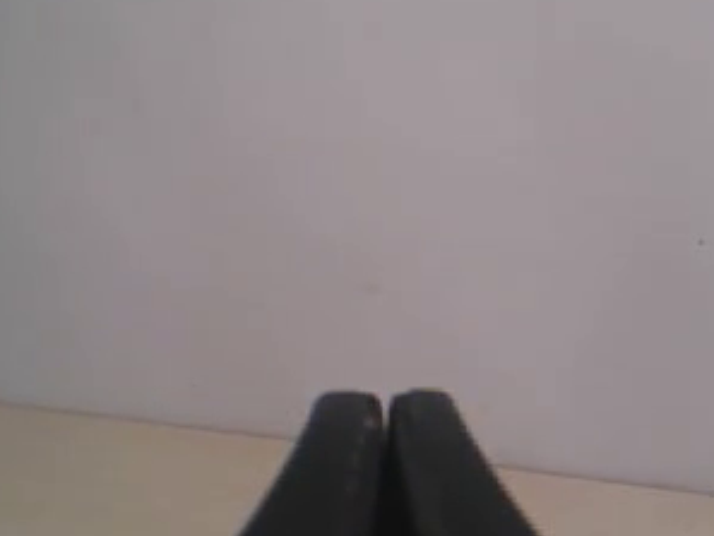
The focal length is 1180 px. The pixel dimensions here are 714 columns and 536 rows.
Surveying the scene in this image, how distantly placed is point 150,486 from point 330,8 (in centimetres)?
36.0

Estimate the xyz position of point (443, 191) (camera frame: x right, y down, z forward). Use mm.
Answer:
(55, -49, 755)

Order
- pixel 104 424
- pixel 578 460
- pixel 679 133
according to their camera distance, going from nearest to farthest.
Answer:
pixel 679 133, pixel 578 460, pixel 104 424

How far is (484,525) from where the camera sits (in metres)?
0.09

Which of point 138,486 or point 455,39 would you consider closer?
point 455,39

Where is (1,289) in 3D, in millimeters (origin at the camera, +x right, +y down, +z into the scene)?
(-279, 16, 943)

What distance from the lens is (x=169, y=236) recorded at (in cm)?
85.7

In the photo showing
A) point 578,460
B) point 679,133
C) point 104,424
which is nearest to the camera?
point 679,133

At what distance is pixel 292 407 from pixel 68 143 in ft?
0.83

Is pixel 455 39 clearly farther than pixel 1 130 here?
No

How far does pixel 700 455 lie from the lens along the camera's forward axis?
75.3 cm

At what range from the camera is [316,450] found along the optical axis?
0.10m

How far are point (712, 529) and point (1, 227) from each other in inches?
21.83

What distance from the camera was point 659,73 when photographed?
669mm

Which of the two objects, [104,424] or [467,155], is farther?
[104,424]

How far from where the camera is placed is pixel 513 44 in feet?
2.29

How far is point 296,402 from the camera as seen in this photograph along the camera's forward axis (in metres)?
0.87

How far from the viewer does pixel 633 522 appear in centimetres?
73.1

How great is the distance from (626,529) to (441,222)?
0.22 metres

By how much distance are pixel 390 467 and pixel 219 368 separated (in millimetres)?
797

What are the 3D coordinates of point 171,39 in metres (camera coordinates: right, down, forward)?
(-0.125, -0.154, 0.793)

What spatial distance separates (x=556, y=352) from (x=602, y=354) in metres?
0.03

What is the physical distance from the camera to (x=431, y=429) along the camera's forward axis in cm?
10.9
